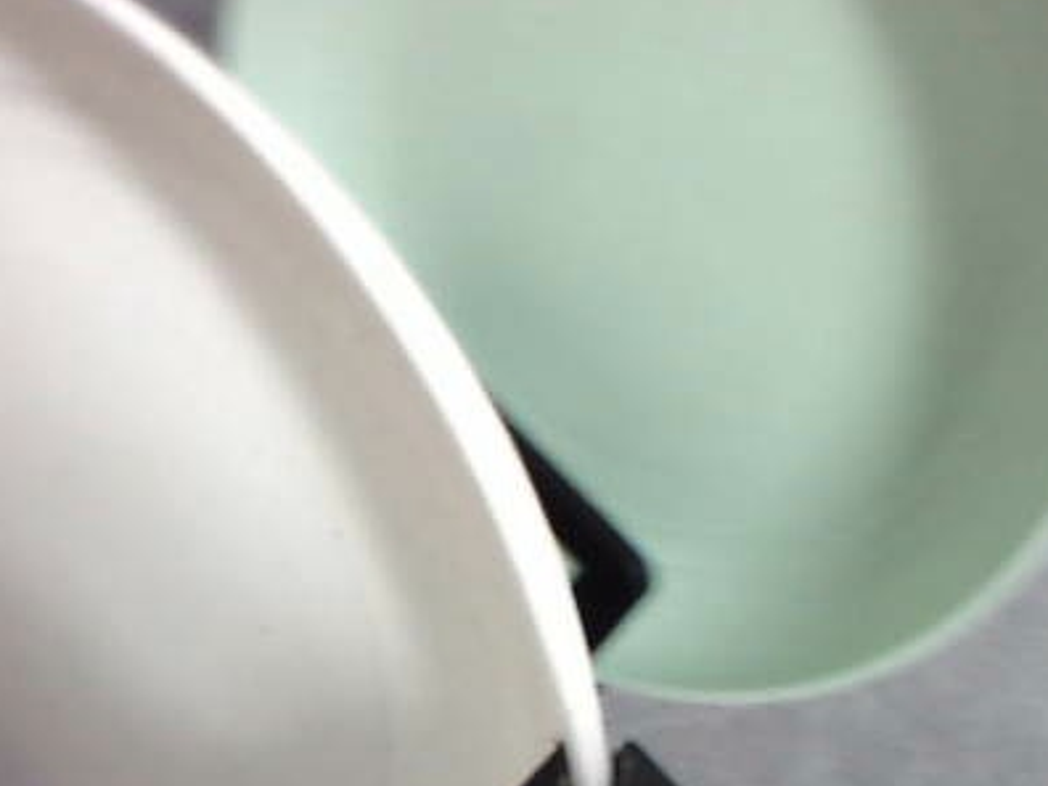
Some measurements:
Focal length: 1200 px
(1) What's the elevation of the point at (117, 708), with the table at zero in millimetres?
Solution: Its height is 124 mm.
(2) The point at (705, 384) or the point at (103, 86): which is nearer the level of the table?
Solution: The point at (705, 384) is lower.
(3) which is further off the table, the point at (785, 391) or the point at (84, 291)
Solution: The point at (84, 291) is higher.
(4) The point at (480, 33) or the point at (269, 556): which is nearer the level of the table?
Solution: The point at (480, 33) is lower.
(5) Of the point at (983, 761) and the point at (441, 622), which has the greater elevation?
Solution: The point at (441, 622) is higher.
